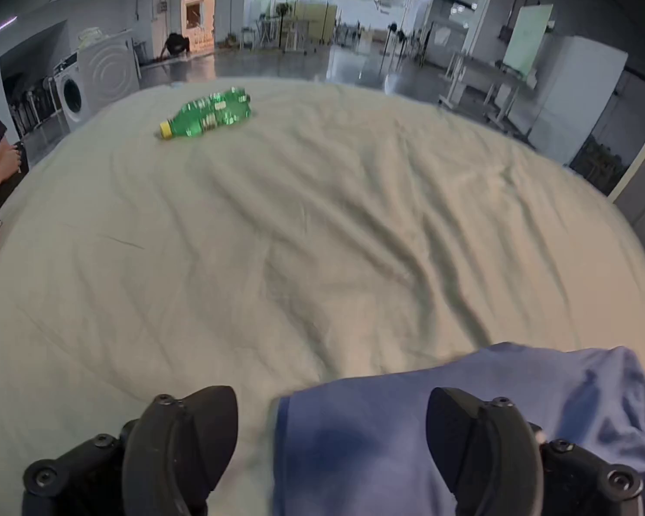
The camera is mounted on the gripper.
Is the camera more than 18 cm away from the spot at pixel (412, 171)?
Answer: Yes
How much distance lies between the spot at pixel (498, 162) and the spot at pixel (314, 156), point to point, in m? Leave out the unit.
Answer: 0.383
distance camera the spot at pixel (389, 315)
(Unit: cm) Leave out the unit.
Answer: 17.1
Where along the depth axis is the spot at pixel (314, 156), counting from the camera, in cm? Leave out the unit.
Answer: 29.8
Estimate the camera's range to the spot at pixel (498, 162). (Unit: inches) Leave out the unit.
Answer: 15.6
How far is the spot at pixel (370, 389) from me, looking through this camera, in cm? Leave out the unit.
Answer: 13.4
